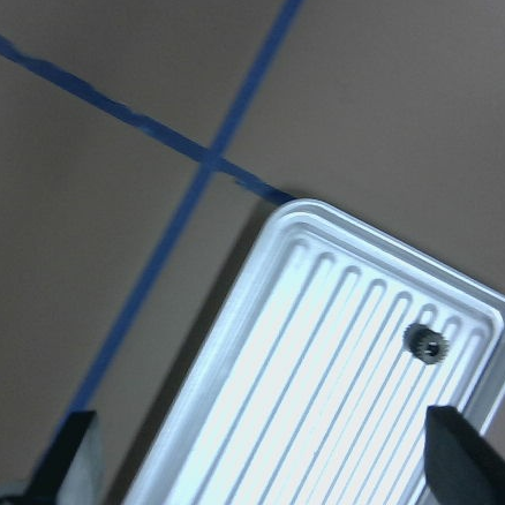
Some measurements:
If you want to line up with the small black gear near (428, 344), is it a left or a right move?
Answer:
Right, judging by the image.
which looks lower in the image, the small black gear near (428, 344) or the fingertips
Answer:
The fingertips are lower in the image.
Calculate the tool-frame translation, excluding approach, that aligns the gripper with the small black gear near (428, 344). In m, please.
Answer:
Shift 0.129 meters to the right and 0.043 meters down.
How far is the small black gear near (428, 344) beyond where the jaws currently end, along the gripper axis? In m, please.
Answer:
Roughly 0.199 meters.
